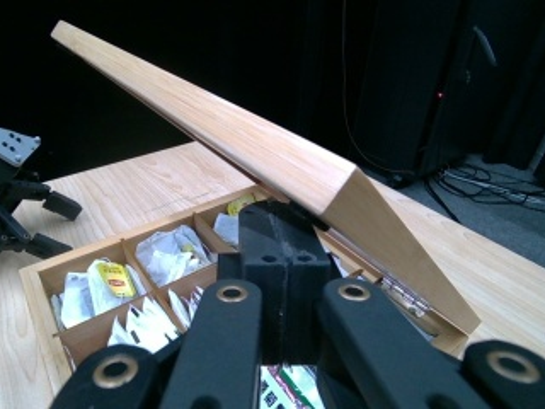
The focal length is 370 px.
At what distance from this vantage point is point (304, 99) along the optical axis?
156.0 cm

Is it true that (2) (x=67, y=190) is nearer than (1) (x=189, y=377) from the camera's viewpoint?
No

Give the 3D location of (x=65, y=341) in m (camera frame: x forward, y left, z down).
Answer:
(0.224, 0.133, 0.088)

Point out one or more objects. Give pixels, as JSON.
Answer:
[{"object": "tilted lid", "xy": [252, 142]}]

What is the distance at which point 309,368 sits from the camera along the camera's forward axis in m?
0.211

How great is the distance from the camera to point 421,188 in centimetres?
186.1

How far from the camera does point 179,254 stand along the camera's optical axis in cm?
30.2

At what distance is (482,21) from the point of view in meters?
1.508

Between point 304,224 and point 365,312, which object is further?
point 304,224

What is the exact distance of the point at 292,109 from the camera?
5.057ft

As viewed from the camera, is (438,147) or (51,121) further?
(438,147)

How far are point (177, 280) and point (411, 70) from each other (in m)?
1.610

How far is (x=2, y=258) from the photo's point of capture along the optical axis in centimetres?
37.3

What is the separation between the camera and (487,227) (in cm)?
164.3

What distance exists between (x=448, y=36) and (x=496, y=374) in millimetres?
1688

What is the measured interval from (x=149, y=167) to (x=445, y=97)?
4.784 ft

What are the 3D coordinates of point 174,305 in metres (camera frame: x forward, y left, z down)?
(0.250, 0.068, 0.070)

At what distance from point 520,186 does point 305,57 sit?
1283 mm
